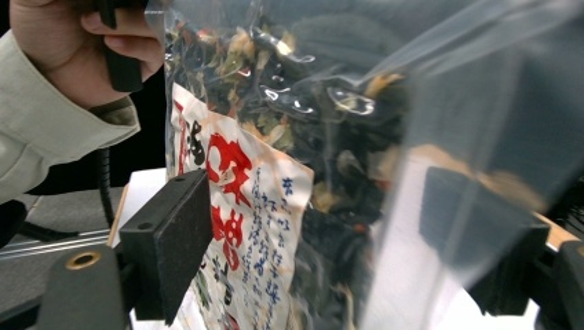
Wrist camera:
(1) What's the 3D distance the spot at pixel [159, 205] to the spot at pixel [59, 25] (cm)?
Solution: 21.8
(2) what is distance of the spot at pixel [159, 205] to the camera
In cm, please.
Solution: 7.9
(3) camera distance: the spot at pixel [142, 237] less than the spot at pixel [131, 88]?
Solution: Yep.
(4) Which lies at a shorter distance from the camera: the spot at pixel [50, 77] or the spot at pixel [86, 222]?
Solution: spot at pixel [50, 77]
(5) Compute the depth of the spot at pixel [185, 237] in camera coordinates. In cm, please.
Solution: 8.2
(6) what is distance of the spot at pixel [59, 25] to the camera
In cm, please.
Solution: 21.3
